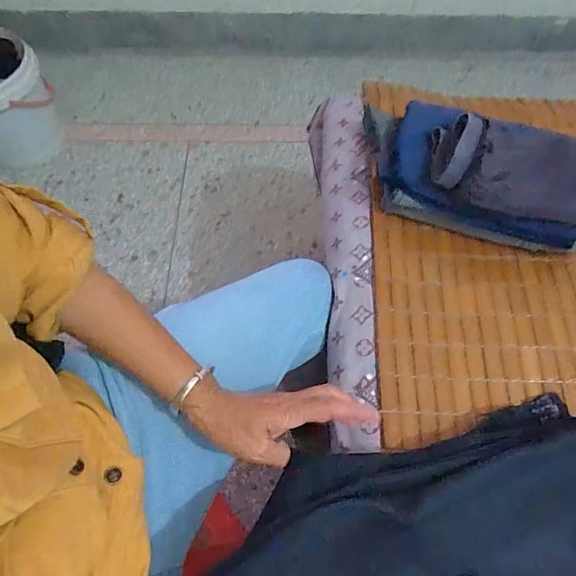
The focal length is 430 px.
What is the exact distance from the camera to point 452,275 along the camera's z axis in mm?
569

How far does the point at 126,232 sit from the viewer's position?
1.20 metres

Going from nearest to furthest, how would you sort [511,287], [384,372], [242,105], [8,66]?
[384,372] < [511,287] < [8,66] < [242,105]

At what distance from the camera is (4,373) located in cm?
20.4

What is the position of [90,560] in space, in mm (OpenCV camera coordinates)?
(-130, 179, 288)

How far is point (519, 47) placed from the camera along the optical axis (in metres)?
1.47

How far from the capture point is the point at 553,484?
0.41 m

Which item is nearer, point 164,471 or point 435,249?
point 164,471

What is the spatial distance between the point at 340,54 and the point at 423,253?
130.1 centimetres

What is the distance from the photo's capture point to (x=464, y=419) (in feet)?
1.59

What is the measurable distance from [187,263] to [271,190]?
33.4 centimetres

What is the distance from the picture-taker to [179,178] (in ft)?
4.16

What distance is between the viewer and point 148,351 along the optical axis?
1.253ft

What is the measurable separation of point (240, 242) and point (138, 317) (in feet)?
2.60

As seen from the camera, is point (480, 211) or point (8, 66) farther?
point (8, 66)

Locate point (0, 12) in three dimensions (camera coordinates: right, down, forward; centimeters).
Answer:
(-95.8, -91.8, 146.0)

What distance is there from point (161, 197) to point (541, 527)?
3.710 ft

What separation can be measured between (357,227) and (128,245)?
2.613 feet

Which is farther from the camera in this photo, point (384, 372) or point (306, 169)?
point (306, 169)

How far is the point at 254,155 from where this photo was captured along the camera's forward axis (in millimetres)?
1312

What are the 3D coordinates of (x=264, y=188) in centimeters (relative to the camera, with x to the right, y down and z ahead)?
(-6.8, -29.2, 127.1)

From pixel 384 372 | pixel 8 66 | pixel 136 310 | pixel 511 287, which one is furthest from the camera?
pixel 8 66

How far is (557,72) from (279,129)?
3.438 ft
